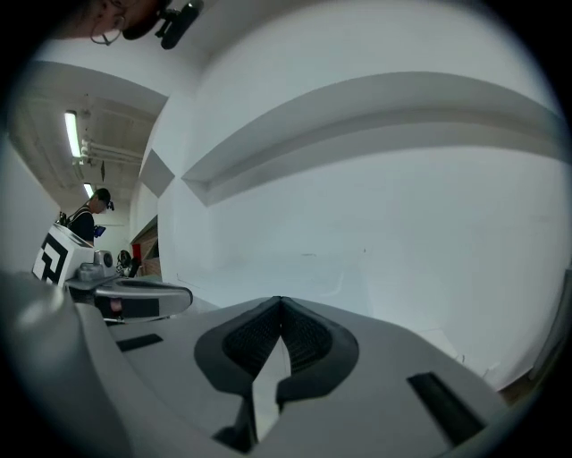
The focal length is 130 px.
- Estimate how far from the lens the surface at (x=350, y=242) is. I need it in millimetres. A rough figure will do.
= 375
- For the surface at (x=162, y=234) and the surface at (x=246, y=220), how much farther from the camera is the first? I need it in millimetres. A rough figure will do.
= 98
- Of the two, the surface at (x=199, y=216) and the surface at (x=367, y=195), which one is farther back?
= surface at (x=199, y=216)
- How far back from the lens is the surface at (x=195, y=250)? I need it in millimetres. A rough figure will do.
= 638
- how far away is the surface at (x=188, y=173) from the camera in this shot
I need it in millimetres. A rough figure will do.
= 580
